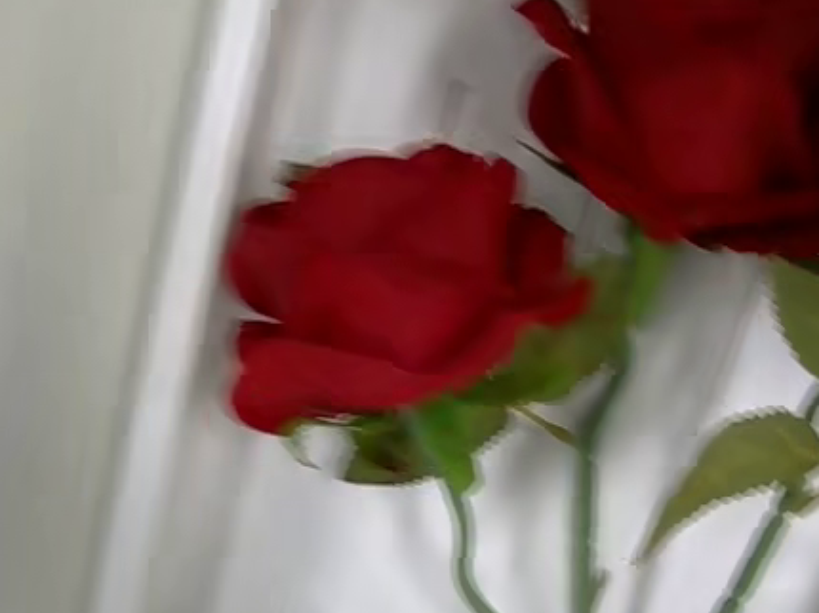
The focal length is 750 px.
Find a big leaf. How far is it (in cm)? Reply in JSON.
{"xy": [741, 457], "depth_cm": 19.3}
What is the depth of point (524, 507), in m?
0.258
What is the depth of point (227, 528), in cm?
25.7
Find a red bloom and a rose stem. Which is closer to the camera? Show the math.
Red bloom: at (366, 284), depth ≈ 17.4 cm
Rose stem: at (762, 547), depth ≈ 26.4 cm
Depths: 17.4 < 26.4
Closer to the camera: red bloom
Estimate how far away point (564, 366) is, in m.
0.219
